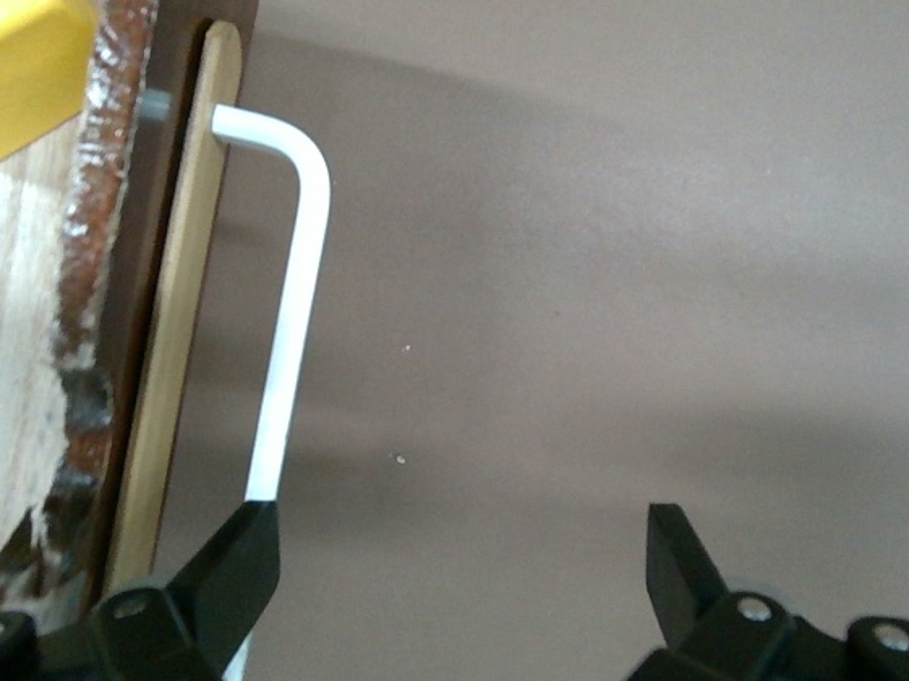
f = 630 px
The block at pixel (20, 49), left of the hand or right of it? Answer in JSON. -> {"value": "left"}
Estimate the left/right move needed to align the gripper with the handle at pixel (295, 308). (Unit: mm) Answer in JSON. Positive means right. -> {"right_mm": -41}
